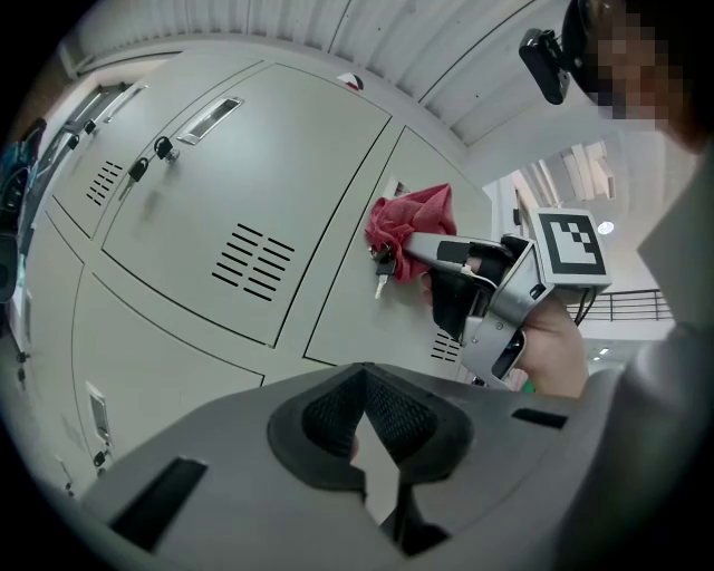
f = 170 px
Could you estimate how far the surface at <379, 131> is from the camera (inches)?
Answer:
Looks like 8.9 inches.
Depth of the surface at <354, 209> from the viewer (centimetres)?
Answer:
Estimated at 19.9 centimetres.
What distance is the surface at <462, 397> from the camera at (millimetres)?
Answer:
Roughly 62 millimetres from the viewpoint.
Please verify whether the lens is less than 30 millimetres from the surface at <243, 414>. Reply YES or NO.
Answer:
NO.
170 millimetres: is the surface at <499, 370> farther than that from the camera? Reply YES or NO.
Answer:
NO.
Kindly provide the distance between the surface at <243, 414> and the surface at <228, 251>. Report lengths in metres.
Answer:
0.152 metres or so.
